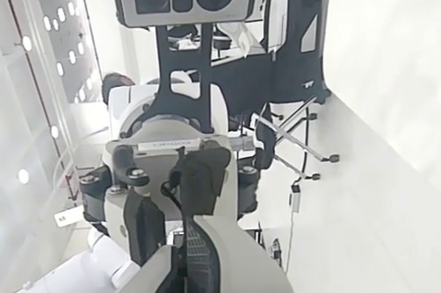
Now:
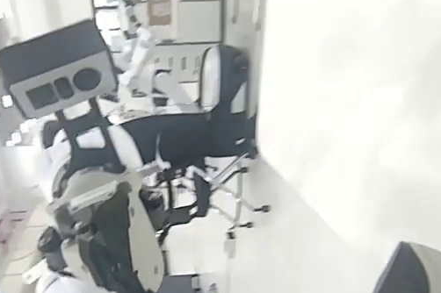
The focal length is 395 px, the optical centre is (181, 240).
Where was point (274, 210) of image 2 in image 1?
[344, 159]
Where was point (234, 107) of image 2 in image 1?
[304, 45]
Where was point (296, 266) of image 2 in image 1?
[367, 220]
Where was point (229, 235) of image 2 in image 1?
[294, 188]
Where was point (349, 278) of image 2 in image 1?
[428, 233]
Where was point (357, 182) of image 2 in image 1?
out of view
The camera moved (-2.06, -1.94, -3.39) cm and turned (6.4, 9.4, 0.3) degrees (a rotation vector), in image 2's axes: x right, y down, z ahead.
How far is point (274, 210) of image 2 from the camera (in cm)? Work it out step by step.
Same point in image 1: (344, 159)
Lens distortion: small
Without the rotation = (344, 159) rotated by (-6.4, -9.4, -0.3) degrees = (270, 207)
Disparity in x = 270 − 274 = -4 px, too small to triangulate
Depth by eye ≈ 267.7 cm
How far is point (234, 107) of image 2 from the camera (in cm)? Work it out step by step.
Same point in image 1: (304, 45)
Lens distortion: small
Without the rotation = (304, 45) rotated by (-6.4, -9.4, -0.3) degrees = (231, 102)
Disparity in y = 102 − 107 = -5 px, too small to triangulate
Depth by eye ≈ 297.1 cm
